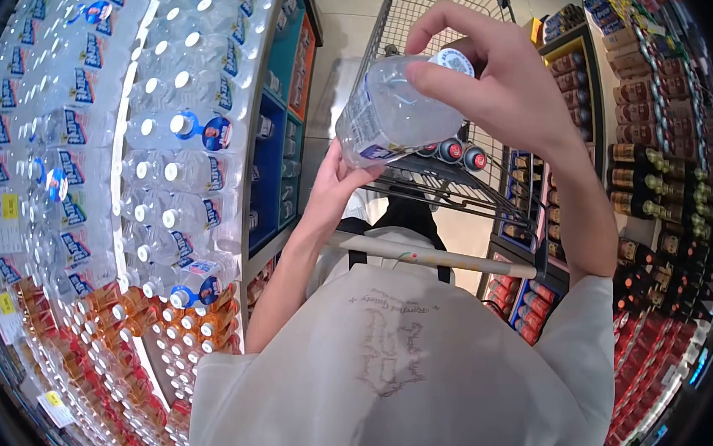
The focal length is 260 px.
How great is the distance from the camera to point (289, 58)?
812 millimetres

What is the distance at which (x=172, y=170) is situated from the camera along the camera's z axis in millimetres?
343

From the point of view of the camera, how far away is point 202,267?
475 mm

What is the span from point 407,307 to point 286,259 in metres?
0.176

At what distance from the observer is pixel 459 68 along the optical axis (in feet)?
0.447

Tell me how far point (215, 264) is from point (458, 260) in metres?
0.500

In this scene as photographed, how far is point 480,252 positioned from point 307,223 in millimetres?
1339

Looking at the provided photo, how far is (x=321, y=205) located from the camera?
12.57 inches

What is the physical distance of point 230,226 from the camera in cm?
59.3

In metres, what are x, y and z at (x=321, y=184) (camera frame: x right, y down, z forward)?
(-0.045, -0.050, 0.330)

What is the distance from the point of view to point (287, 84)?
859 mm

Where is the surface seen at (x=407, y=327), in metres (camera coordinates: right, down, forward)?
(0.060, 0.119, 0.278)

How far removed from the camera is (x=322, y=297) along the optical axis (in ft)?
1.151

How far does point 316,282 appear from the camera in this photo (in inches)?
17.92

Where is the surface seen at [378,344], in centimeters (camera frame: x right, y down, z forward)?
(2.4, 12.6, 25.0)

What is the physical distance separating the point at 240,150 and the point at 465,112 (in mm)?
531
